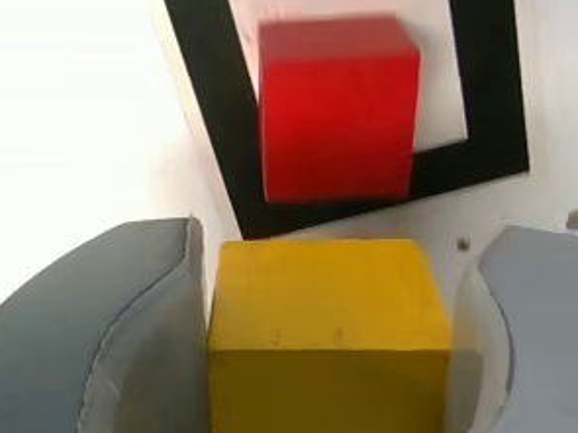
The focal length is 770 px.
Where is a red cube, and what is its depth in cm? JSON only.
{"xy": [339, 79], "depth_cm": 19.6}
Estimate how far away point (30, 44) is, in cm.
23.3
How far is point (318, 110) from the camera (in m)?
0.201
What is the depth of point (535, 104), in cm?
23.9
